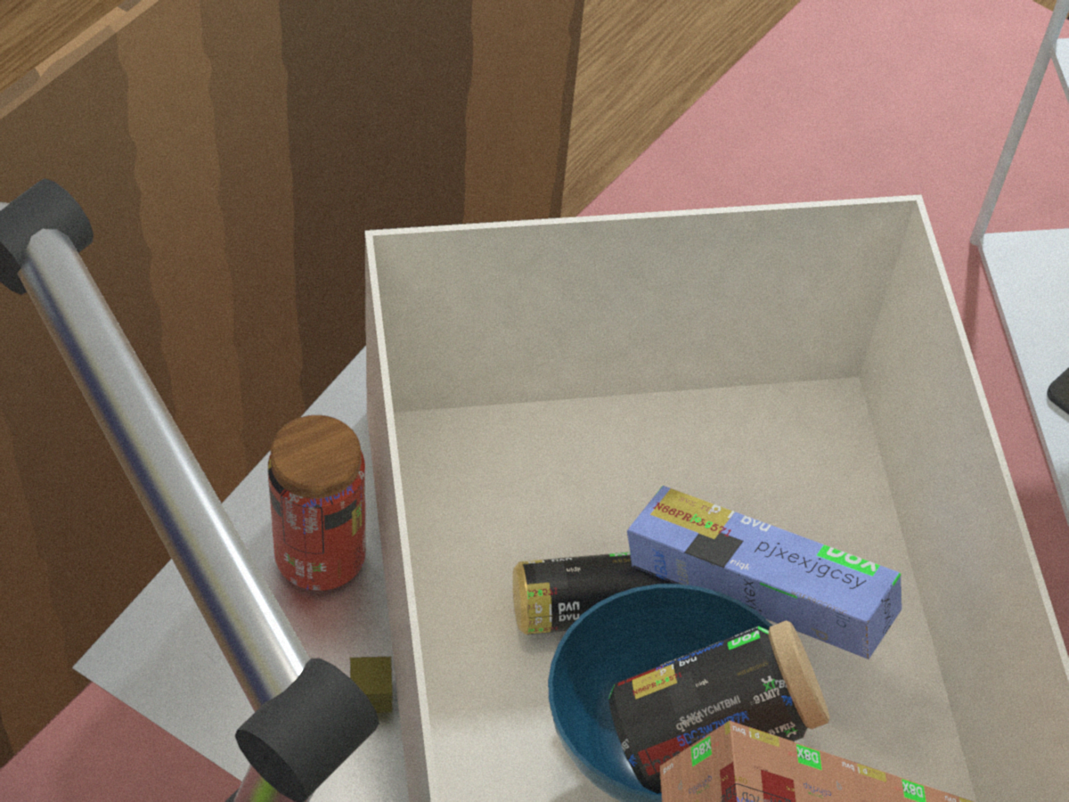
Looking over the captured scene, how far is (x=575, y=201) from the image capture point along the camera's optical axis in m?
2.77

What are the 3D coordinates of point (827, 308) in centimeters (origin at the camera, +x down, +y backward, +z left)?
(-7.0, -156.9, -22.3)

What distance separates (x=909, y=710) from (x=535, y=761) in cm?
27.4

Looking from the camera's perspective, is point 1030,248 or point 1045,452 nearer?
point 1045,452

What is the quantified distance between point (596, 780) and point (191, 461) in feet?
1.12

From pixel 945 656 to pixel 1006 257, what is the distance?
15.79 inches

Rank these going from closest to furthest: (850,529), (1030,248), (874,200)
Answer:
(874,200) < (850,529) < (1030,248)

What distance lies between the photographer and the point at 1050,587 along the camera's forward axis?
155.3 centimetres

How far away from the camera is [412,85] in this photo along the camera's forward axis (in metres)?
2.12

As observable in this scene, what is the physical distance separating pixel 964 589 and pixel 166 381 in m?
0.91

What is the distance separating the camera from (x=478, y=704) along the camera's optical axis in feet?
4.80

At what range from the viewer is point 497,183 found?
2.44 m

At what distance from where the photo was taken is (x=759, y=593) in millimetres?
1407

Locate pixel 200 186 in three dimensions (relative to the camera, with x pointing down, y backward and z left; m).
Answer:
(-0.196, -1.885, 0.306)

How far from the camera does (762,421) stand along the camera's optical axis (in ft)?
5.32

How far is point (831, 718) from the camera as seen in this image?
4.837 feet

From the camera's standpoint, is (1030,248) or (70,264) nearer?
(70,264)
